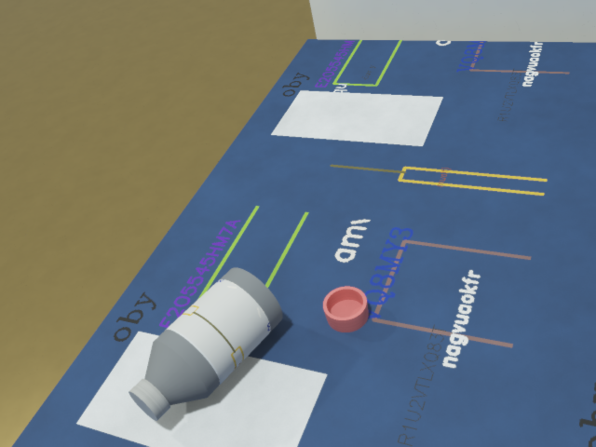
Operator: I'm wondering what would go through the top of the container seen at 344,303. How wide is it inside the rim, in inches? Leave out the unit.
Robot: 1.2
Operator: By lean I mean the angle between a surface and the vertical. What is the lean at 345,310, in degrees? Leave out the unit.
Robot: 90
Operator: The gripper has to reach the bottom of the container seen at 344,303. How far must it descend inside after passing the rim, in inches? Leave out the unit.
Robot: 0.5
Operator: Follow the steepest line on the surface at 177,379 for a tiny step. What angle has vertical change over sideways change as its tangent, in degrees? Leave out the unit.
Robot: 57
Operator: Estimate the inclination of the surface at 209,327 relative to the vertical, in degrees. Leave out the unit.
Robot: 65
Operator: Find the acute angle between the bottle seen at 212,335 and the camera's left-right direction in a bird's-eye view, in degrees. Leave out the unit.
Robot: 50
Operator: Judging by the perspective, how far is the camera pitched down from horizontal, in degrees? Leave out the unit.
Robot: 41
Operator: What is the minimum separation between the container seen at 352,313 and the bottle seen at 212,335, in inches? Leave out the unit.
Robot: 1.3
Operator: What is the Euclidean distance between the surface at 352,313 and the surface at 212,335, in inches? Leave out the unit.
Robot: 4.8
